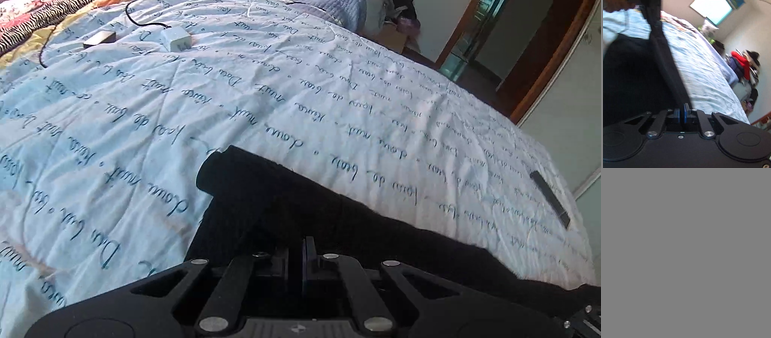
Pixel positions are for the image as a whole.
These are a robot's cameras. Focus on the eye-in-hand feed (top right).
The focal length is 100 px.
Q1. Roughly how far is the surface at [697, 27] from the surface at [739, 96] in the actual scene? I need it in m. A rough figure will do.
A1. 1.99m

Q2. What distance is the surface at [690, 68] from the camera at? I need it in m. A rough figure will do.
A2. 0.41m

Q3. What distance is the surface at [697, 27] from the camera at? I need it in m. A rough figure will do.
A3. 2.25m

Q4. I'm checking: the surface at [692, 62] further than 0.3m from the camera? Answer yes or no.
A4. Yes

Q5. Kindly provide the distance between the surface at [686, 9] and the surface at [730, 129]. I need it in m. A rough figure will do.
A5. 2.53m

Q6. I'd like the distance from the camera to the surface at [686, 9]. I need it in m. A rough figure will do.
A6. 1.81m

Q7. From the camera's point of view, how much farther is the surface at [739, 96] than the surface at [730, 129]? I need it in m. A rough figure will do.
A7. 1.72m

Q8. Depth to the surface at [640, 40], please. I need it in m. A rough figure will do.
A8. 0.29m

